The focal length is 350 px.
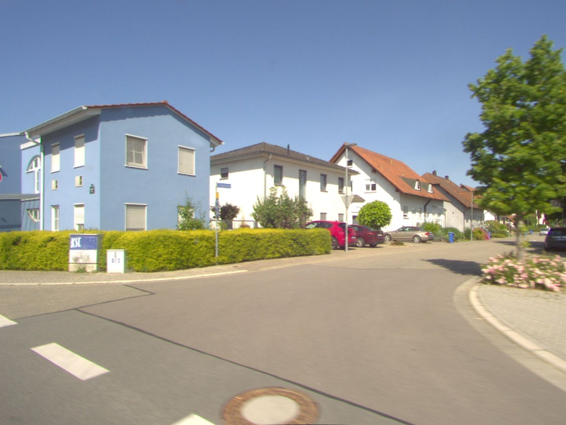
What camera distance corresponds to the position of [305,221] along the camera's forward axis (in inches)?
662

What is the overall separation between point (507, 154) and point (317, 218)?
17674mm

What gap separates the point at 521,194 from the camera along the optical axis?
26.6ft

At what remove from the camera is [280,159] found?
2230 centimetres

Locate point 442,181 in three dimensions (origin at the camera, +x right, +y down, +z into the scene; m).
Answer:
(28.99, -5.46, 61.63)

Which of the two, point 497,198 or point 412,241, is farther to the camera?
point 412,241

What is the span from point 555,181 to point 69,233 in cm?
1546

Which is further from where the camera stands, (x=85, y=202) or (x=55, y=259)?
(x=85, y=202)

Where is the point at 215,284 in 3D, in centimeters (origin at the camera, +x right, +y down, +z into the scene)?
(-167, 173, 873)

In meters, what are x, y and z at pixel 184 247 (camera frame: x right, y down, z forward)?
(-3.03, 1.04, 10.89)

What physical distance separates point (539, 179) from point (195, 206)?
12.7 metres

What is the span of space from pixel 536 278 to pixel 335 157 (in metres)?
32.7

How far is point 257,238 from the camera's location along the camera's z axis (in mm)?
13119

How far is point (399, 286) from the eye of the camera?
8.29 m

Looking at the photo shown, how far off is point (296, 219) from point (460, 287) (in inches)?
345

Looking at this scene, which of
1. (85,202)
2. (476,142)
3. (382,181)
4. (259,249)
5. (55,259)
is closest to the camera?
(476,142)

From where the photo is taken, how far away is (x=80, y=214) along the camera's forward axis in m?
15.4

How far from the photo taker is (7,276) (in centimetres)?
1077

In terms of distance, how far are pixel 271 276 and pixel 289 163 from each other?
14.4 m

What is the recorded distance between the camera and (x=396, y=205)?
35026 millimetres

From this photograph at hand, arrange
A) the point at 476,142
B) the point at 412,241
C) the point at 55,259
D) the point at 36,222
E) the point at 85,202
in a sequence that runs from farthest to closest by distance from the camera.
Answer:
1. the point at 412,241
2. the point at 36,222
3. the point at 85,202
4. the point at 55,259
5. the point at 476,142

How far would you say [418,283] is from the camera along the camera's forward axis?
895 cm
